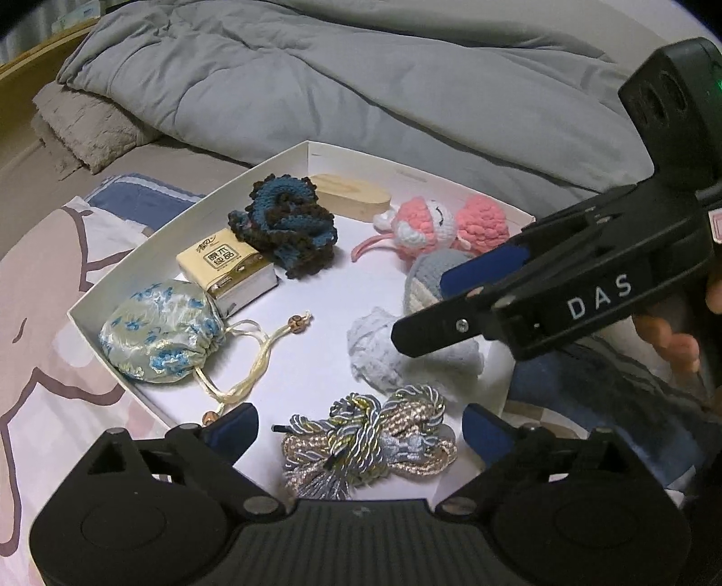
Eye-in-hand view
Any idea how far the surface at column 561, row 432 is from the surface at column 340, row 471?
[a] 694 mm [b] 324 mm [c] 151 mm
c
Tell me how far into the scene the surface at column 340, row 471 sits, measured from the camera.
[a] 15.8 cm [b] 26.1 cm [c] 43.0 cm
a
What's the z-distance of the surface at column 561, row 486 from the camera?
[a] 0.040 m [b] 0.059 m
b
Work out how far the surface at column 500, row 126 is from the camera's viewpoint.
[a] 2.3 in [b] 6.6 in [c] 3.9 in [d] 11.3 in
d
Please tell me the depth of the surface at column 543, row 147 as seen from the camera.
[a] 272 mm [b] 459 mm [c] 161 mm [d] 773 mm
a
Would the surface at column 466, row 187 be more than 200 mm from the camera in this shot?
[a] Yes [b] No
a
